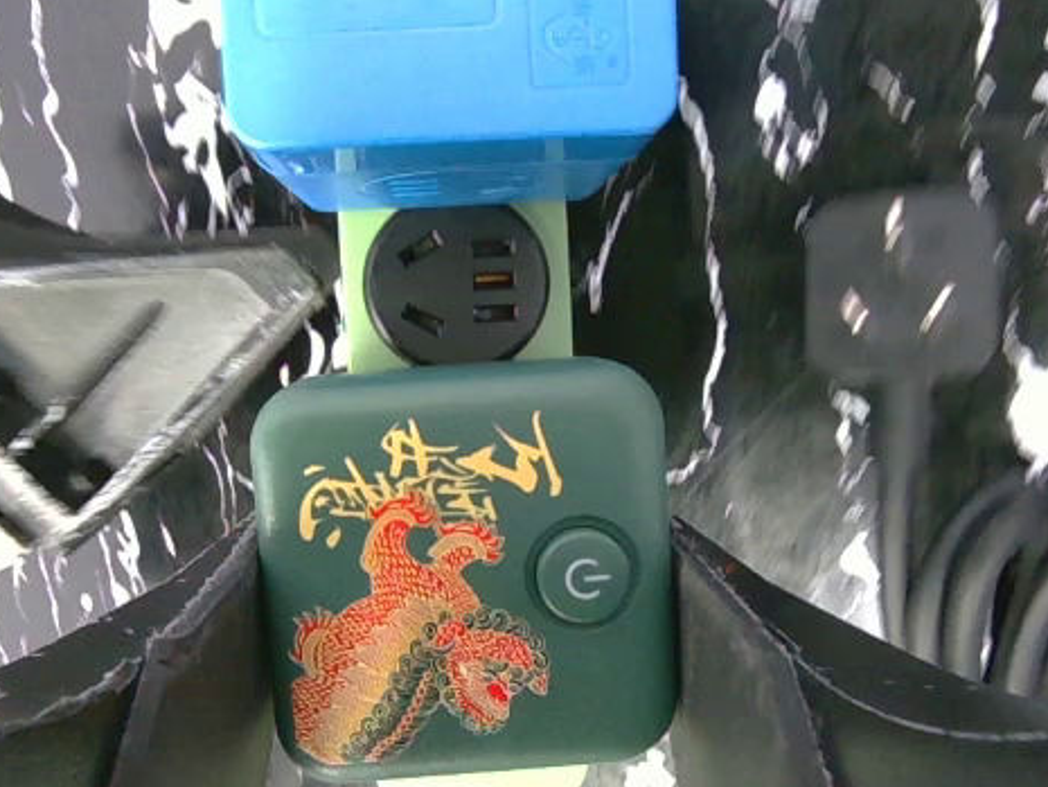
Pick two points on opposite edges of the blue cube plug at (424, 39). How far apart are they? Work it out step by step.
Physical span ≈ 5.6 cm
Opposite edges: (226, 39), (675, 39)
Span in the image = 675 − 226 = 449 px
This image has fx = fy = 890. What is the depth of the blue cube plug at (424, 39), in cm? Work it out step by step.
Distance = focal length × physical span ÷ span in the image = 890 × 5.6 ÷ 449 = 11.1 cm
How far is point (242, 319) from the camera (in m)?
0.199
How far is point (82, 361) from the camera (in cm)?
20.3
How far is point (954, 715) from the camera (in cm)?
6.6
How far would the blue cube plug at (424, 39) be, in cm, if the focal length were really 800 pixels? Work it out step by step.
Distance = focal length × physical span ÷ span in the image = 800 × 5.6 ÷ 449 = 10.0 cm
